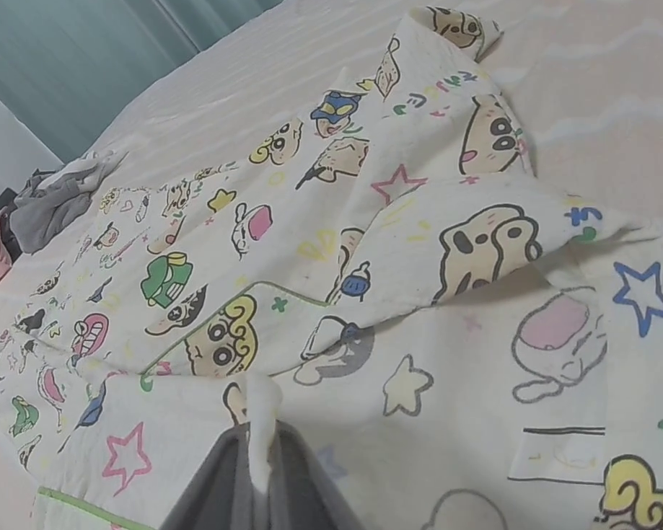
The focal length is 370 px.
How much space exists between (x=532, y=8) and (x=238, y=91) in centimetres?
43.5

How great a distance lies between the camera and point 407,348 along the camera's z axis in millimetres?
140

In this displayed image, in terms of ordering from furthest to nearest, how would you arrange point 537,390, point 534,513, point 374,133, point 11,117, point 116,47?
point 11,117
point 116,47
point 374,133
point 537,390
point 534,513

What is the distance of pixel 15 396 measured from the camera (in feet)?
0.83

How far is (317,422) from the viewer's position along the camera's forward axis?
0.14 metres

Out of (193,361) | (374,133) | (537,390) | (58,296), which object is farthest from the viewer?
(58,296)

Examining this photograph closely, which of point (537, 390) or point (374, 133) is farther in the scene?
point (374, 133)

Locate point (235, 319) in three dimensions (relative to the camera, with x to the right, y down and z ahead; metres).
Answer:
(-0.047, 0.028, 0.181)

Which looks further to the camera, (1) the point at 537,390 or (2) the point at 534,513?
(1) the point at 537,390

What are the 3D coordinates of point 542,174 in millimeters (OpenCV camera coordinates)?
(103, -41, 170)

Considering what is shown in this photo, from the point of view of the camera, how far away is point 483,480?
103mm

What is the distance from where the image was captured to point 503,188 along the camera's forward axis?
147 millimetres

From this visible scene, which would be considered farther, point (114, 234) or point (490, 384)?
point (114, 234)

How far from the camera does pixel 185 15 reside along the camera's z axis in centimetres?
137.3

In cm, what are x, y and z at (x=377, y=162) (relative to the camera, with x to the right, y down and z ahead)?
(2.5, -5.3, 19.4)

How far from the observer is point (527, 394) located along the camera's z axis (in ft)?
0.38

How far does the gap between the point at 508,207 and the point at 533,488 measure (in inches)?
3.70

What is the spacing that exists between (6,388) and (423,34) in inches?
17.95

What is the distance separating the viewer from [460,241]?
0.469ft

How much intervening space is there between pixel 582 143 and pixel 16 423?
0.43 m

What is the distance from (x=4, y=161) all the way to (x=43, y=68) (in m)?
0.81

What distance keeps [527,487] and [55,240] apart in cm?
76.4

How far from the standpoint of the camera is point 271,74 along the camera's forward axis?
0.51 meters
